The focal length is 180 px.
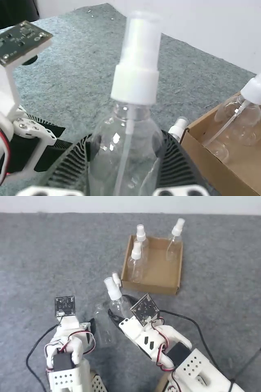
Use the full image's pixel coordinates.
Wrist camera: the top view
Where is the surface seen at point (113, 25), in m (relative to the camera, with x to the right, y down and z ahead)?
(-0.072, -0.256, 0.647)

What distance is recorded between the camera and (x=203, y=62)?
1.698 ft

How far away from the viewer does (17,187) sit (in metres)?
0.245

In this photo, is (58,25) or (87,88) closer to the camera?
(87,88)

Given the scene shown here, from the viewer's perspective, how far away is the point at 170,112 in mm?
375

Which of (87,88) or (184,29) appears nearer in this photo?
(87,88)

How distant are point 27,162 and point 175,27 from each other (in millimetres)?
605

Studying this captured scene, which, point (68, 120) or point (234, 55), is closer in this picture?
point (68, 120)

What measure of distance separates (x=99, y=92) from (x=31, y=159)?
240mm

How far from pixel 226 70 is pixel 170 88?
18.7 cm

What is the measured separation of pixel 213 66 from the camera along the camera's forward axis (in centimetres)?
50.7

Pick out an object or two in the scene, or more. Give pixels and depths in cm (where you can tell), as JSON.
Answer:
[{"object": "box wall", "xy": [203, 159], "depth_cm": 26.5}, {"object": "upright clear bottle", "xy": [124, 147]}]

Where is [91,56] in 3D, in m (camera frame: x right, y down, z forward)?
(-0.116, -0.114, 0.498)

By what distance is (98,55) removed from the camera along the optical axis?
0.504 meters

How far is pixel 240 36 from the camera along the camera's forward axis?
19.97 inches

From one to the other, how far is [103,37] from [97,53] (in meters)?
0.092

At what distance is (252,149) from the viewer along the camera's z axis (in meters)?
0.330

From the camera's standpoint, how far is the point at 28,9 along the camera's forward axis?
1295mm
